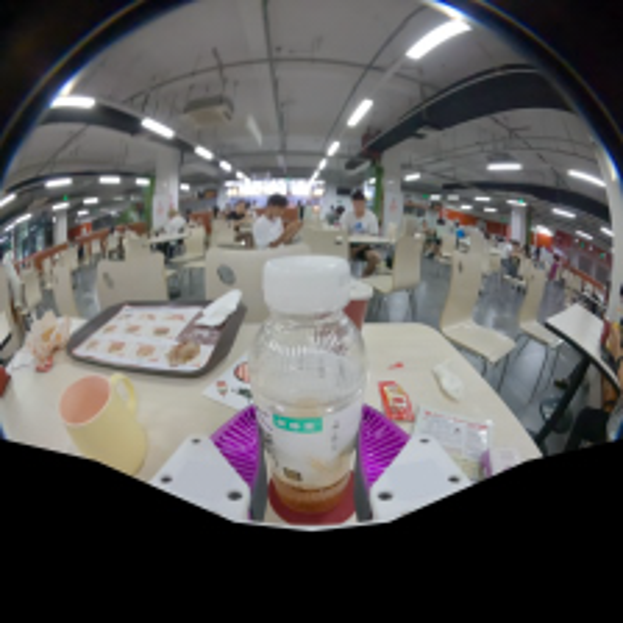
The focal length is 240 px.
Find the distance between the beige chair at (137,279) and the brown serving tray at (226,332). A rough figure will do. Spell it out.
fifty-six centimetres
